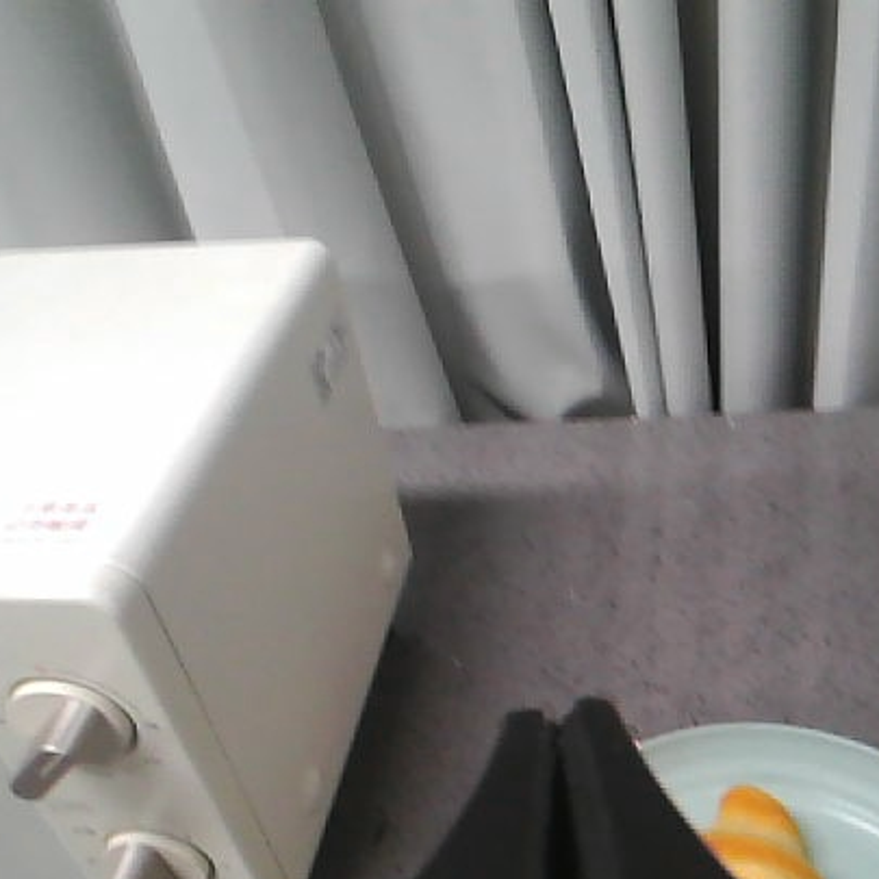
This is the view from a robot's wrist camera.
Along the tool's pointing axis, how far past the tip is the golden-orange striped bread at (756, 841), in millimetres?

227

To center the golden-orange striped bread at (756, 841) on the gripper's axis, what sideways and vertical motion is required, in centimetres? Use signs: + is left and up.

[-7.4, -18.8]

